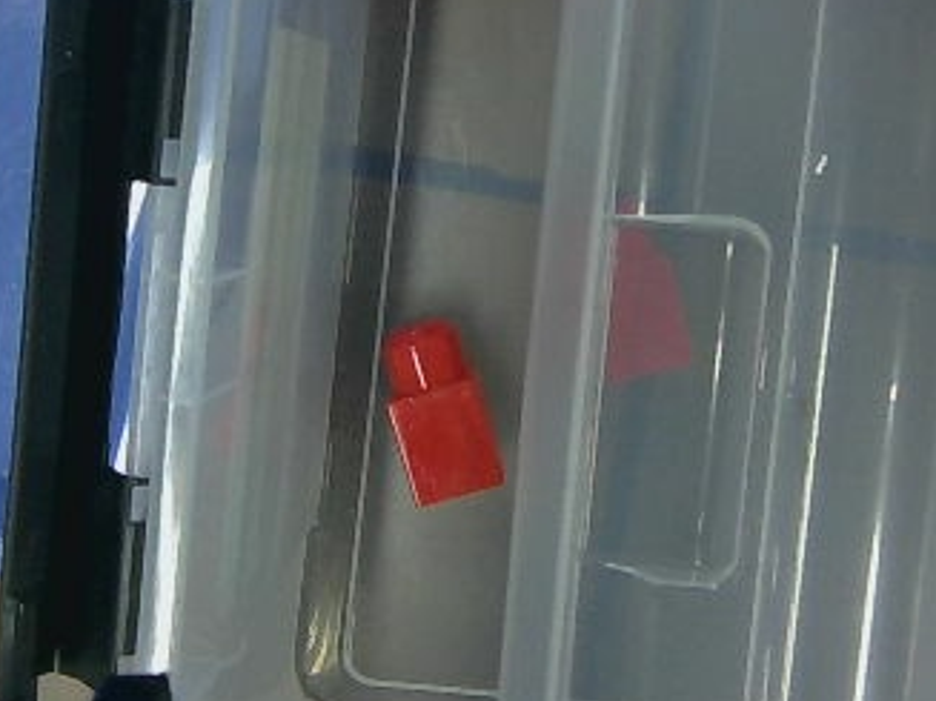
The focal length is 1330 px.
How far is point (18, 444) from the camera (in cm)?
28.9
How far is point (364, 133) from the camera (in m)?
0.457
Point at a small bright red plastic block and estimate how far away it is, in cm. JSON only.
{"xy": [445, 436], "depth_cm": 43.1}
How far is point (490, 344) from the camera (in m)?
0.465
